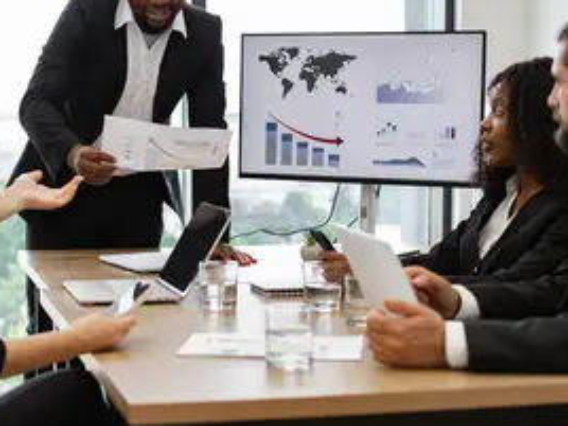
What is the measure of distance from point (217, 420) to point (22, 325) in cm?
271

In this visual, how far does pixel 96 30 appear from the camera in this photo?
3537mm

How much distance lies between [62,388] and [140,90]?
1529mm

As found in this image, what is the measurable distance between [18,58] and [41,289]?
5.02 feet

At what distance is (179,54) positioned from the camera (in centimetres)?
358

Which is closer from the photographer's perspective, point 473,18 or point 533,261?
point 533,261

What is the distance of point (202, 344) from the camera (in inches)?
85.1

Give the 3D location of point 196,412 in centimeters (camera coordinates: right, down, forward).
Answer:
(-11, 26, 174)

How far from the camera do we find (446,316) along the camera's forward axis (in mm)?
2512

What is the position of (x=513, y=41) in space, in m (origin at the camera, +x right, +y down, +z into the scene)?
(0.77, -0.57, 4.53)

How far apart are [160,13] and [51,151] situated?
45 centimetres

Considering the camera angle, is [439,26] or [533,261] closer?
[533,261]

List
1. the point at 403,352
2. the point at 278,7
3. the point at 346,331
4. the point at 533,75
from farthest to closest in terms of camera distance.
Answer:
the point at 278,7
the point at 533,75
the point at 346,331
the point at 403,352

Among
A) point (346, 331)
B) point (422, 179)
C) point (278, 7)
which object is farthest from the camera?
point (278, 7)

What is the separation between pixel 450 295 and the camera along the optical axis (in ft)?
8.22

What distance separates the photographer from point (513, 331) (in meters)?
1.98

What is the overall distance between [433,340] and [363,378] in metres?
0.13

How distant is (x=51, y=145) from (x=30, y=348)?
1.38 m

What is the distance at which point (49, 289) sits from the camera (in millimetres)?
2806

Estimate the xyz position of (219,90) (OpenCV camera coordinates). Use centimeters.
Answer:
(-18, -34, 368)

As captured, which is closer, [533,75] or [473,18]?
[533,75]

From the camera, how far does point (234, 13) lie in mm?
4417

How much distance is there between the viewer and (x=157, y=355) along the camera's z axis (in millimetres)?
2081
